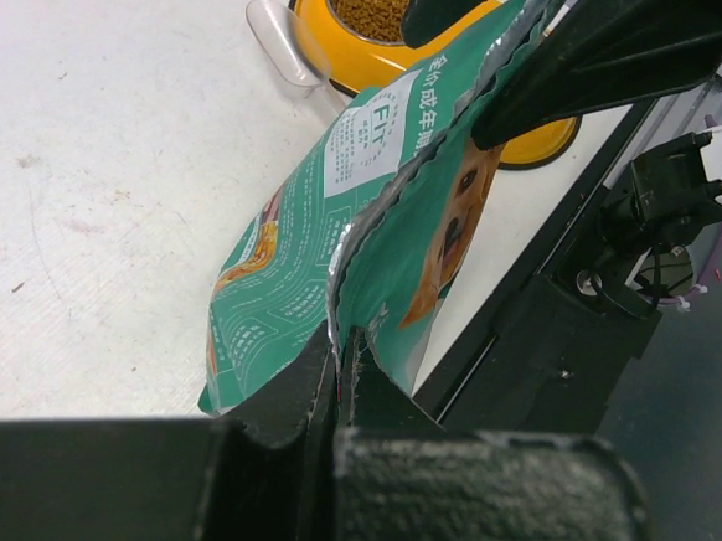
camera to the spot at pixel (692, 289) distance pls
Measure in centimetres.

I'd say 55.2 cm.

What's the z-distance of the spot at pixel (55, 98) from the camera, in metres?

0.504 m or so.

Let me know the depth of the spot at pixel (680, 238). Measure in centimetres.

Looks like 46.5 cm.

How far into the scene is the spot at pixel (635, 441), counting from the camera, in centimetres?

49.5 cm, roughly.

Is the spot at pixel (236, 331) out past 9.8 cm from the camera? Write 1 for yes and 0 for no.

1

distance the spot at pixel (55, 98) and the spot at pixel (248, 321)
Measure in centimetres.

Best guess: 42.2 cm.

